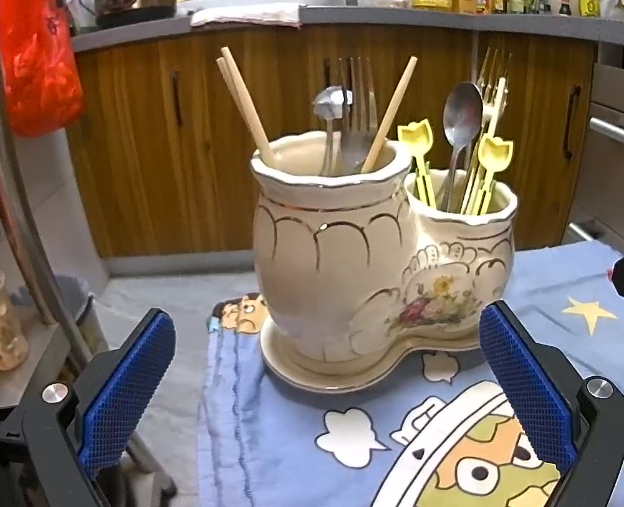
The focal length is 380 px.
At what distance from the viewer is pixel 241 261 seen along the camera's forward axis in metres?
1.212

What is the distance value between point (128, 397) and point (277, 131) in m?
0.980

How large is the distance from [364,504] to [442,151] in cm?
105.8

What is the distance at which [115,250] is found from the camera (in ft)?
3.734

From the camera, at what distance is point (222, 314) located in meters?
0.316

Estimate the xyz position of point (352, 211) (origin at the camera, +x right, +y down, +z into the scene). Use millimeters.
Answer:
(18, -19, 174)

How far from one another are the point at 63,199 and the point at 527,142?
1225 mm

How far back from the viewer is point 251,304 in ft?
1.043

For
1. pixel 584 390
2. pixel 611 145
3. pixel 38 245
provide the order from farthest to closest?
pixel 611 145 → pixel 38 245 → pixel 584 390

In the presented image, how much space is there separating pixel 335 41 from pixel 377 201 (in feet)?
2.851

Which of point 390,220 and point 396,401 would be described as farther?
point 396,401

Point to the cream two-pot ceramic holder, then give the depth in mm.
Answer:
[378,265], 186 mm

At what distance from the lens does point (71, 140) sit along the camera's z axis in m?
0.922

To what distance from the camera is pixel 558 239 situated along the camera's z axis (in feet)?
2.325

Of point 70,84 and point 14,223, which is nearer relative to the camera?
point 14,223

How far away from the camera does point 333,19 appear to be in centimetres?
82.4

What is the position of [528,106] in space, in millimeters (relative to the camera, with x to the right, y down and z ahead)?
(499, -327, 735)

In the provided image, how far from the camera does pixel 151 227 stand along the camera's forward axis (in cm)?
110.7
